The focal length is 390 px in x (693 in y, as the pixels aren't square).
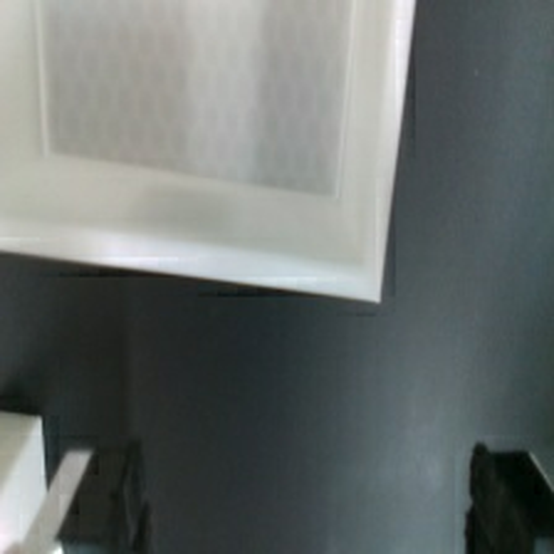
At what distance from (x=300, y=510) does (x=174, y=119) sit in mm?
101

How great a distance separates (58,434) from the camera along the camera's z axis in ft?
0.496

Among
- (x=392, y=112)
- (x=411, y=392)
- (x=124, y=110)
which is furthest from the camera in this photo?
(x=411, y=392)

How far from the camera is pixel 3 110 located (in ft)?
0.373

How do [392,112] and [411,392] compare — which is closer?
[392,112]

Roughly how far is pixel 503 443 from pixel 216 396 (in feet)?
0.385

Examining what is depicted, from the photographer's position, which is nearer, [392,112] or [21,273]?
[392,112]

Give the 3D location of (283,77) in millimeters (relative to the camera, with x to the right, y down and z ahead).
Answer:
(1, -36, 127)

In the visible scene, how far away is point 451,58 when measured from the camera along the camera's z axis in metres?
0.130

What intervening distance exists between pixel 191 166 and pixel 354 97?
55 mm

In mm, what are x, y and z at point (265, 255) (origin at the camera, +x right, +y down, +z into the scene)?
(-4, -2, 97)

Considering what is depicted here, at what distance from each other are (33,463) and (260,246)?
10.7 cm

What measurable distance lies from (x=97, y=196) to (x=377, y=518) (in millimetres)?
129

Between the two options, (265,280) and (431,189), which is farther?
(431,189)

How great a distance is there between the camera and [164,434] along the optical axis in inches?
6.03

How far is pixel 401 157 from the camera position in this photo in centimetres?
13.5

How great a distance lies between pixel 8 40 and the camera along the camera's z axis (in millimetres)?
115

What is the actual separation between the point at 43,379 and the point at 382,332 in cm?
12.8

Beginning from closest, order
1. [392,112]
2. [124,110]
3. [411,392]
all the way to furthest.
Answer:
1. [392,112]
2. [124,110]
3. [411,392]

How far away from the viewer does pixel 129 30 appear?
0.123 meters

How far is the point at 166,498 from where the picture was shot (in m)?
0.159

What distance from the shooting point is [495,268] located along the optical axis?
0.145 m

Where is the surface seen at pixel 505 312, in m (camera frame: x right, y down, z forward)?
(0.085, 0.009, 0.149)
